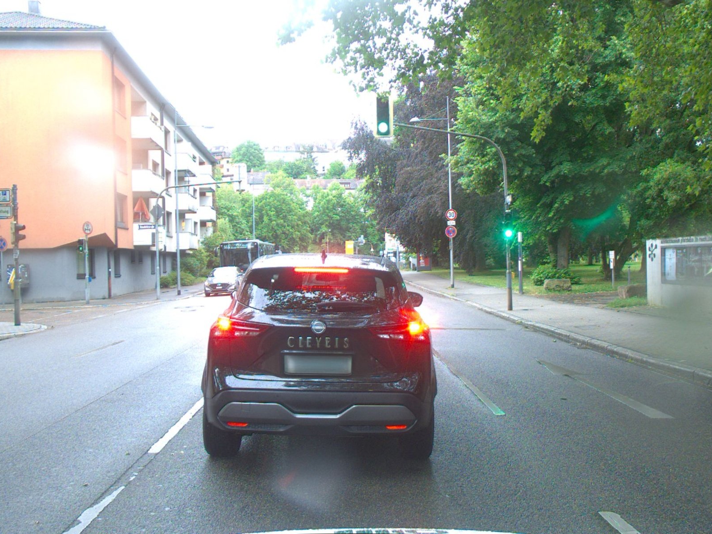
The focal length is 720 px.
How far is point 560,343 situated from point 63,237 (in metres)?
25.9

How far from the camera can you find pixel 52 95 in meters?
33.1

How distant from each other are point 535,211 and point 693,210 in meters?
7.02

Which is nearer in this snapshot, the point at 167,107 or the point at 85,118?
the point at 85,118

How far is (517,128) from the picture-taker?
32736 mm

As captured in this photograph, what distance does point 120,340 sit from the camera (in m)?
15.7

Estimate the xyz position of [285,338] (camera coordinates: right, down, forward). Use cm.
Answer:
(-51, 49, 513)

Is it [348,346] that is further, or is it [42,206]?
[42,206]

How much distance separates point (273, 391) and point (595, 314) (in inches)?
633

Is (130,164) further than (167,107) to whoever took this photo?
No

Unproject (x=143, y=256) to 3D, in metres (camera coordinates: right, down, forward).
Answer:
(-12.71, -0.57, 43.01)

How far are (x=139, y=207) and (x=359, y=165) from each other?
2970 cm

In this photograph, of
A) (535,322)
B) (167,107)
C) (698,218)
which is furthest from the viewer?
(167,107)

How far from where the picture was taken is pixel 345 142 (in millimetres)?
64122

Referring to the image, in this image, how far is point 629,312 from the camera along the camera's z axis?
64.1 ft

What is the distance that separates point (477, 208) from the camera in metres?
54.6

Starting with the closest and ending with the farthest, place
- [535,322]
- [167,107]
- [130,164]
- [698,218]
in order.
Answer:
[535,322], [698,218], [130,164], [167,107]

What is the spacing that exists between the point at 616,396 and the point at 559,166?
25.5m

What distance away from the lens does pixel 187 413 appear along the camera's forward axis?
7484 millimetres

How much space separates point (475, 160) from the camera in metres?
33.8

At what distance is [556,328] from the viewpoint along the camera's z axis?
17.1 metres

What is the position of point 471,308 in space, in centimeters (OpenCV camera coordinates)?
(399, 135, 2487)

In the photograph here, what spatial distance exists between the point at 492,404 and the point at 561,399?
0.95 meters
